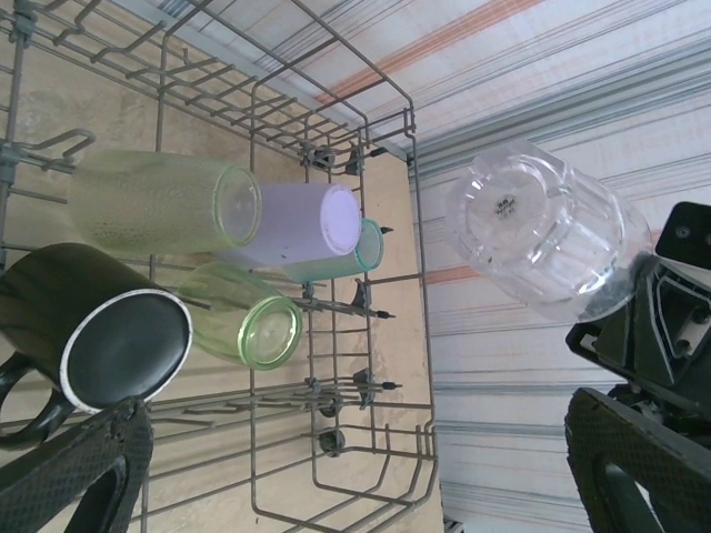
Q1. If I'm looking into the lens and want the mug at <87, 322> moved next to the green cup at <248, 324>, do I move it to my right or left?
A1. Left

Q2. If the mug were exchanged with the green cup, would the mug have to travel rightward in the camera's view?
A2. Yes

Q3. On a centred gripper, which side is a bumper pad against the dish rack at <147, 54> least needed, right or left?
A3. Right

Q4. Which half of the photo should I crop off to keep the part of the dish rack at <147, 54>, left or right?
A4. Right

